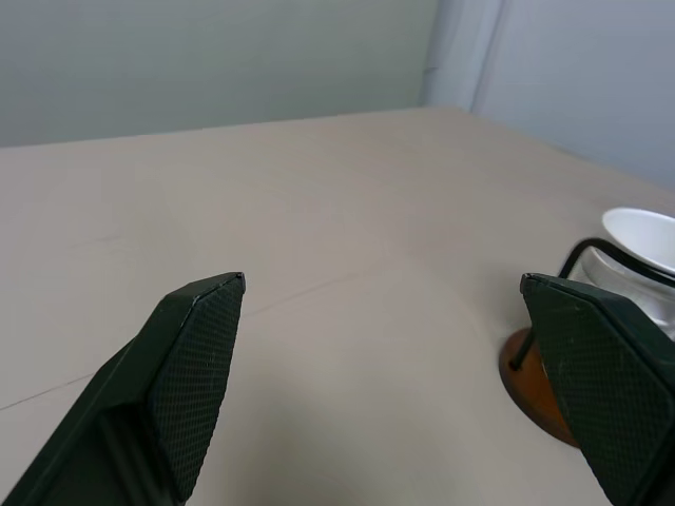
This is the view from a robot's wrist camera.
Prompt: Give the depth of the spot at pixel (385, 74) relative to the camera. (Unit: mm) Roughly is fine. Answer in JSON.
Response: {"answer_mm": 917}

Prompt: Give the depth of the spot at pixel (571, 364) relative to the camera. (Unit: mm) Roughly is fine. Answer in JSON.
Response: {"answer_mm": 81}

Prompt: Give the depth of the spot at pixel (479, 51) relative to the camera. (Unit: mm) Roughly is fine. Answer in JSON.
Response: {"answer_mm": 921}

